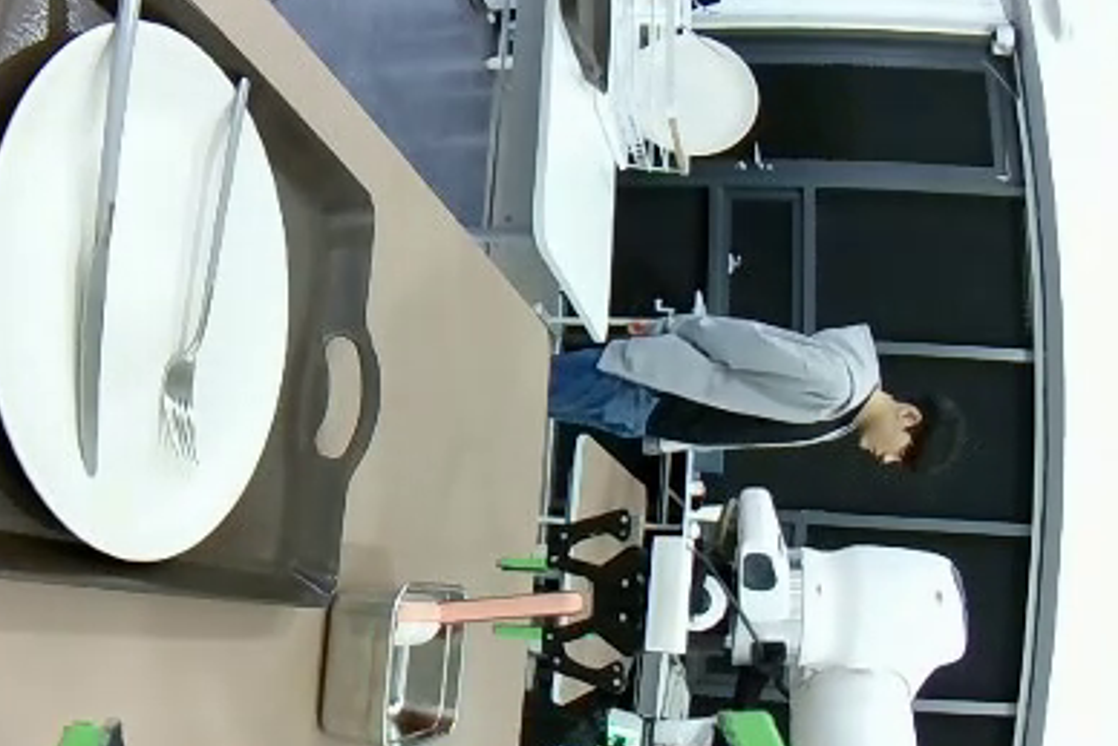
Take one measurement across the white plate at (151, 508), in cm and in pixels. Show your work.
True size ≈ 23.9 cm
Edges: (133, 53), (133, 560)
Apparent size = 560 - 53 = 507 px
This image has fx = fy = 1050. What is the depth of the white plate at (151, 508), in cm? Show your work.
Distance from the camera = focal length · true size / apparent size = 1050 · 23.9 / 507 = 49.5 cm
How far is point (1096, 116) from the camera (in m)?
3.631
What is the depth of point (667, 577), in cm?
66.0
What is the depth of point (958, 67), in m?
4.088
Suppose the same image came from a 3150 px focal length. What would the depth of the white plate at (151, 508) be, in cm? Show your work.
Distance from the camera = focal length · true size / apparent size = 3150 · 23.9 / 507 = 148.5 cm
